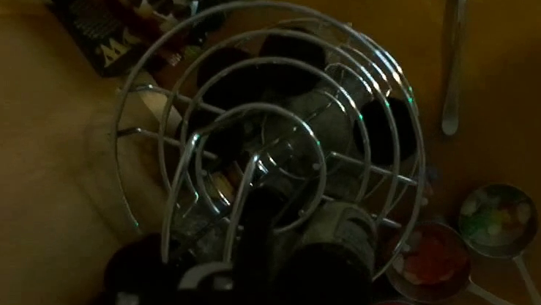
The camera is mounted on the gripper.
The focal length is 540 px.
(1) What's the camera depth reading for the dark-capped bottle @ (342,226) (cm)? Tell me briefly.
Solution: 27.3 cm from the camera.
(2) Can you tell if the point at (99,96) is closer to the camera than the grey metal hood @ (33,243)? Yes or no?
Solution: This photo doesn't show any grey metal hood.
